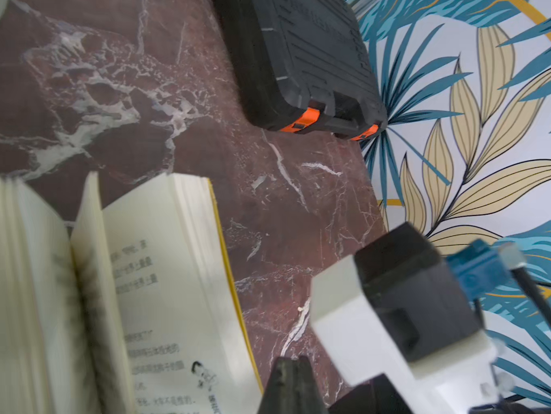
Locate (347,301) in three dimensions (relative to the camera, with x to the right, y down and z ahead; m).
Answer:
(0.022, 0.027, 0.080)

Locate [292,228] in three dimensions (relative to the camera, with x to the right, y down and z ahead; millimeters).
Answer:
(25, 29, 386)

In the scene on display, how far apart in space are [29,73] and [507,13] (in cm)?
71.4

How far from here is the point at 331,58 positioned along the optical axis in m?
0.44

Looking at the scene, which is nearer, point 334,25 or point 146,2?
point 146,2

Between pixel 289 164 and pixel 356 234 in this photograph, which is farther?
pixel 356 234

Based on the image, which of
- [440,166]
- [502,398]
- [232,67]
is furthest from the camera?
[440,166]

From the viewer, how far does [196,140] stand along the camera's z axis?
1.017 feet

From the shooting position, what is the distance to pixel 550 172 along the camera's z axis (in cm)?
46.9

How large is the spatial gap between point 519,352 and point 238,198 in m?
0.66

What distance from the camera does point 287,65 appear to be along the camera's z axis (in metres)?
0.34

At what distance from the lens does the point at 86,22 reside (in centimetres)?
26.0

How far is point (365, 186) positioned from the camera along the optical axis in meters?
0.60

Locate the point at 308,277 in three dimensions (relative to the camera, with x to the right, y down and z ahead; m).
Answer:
(0.047, 0.093, 0.381)

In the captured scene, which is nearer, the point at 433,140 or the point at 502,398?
the point at 502,398

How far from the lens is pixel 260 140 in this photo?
39.0 centimetres

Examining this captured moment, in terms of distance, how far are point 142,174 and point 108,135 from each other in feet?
0.13

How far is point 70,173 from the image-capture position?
0.22m

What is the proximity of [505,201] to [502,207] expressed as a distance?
1.2 cm

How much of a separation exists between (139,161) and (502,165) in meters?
0.63

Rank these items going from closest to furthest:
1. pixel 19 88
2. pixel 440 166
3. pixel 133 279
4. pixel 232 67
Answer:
1. pixel 133 279
2. pixel 19 88
3. pixel 232 67
4. pixel 440 166

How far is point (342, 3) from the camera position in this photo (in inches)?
22.04

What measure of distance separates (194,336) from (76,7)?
29.6 cm
